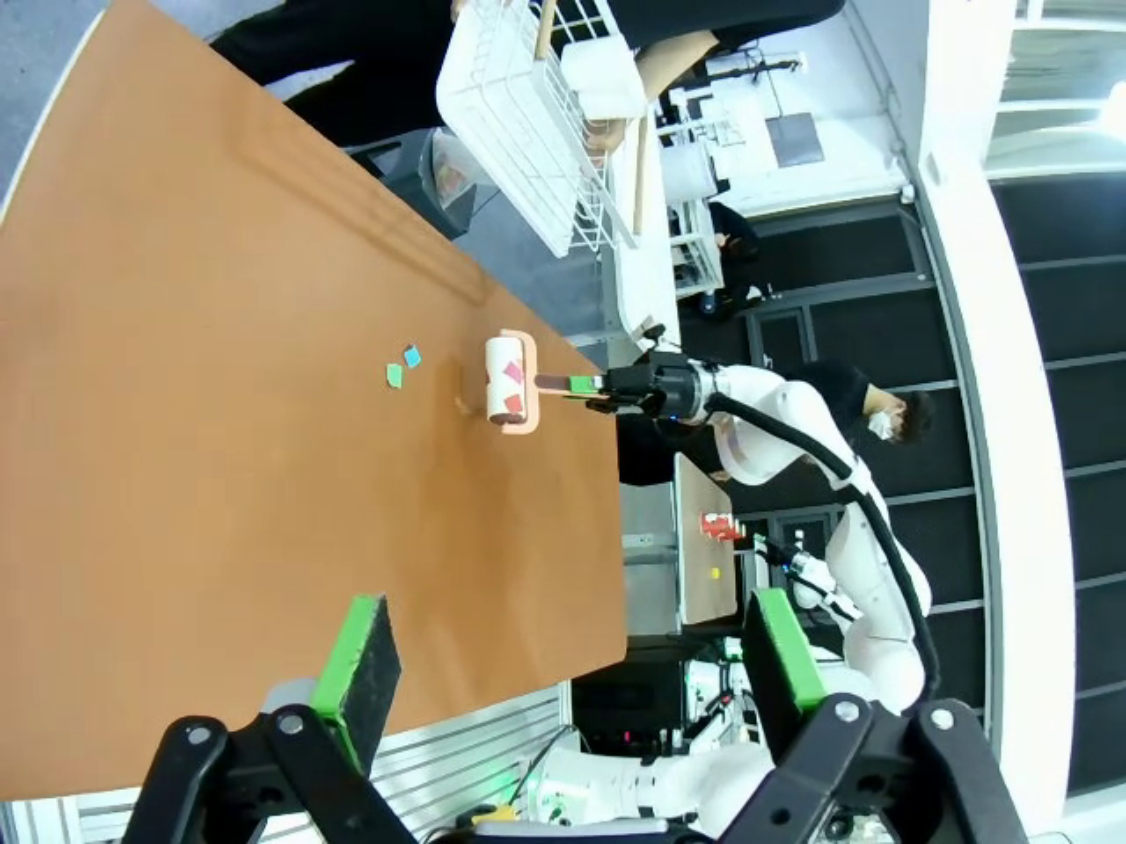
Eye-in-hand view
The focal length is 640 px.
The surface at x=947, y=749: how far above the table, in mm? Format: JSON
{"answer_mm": 426}

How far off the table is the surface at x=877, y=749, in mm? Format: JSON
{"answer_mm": 414}

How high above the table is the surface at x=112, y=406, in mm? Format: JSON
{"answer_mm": 0}

